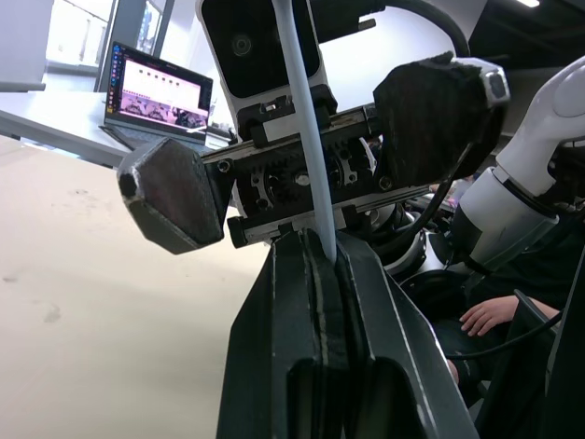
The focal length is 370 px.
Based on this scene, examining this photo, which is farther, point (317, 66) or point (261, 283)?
point (317, 66)

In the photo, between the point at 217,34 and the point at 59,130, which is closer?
the point at 217,34

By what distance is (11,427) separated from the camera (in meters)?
0.17

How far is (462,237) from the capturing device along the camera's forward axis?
11.78 inches

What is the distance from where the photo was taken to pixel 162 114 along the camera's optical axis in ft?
3.64

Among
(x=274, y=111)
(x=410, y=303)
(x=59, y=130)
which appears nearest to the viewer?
(x=410, y=303)

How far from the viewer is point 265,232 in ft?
0.47

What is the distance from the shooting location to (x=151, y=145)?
3.27 inches

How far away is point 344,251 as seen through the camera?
2.91 inches

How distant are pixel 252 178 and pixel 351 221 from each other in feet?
0.14

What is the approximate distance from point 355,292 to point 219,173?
3.53 inches

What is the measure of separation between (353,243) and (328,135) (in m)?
0.07

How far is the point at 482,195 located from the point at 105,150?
84.4 centimetres

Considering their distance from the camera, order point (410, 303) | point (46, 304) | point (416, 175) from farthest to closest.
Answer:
point (46, 304) → point (416, 175) → point (410, 303)

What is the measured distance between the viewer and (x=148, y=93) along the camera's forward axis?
41.86 inches

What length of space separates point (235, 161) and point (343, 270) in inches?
3.33

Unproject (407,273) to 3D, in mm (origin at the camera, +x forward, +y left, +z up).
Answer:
(300, -94, -45)

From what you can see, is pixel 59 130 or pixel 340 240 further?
pixel 59 130

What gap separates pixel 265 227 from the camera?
0.464 ft

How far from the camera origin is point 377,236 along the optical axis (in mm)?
258

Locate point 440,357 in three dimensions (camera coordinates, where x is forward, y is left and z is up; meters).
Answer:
(0.061, -0.025, -0.023)

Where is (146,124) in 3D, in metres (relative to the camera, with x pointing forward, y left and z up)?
(1.077, 0.438, 0.284)

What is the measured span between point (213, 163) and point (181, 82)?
3.677ft
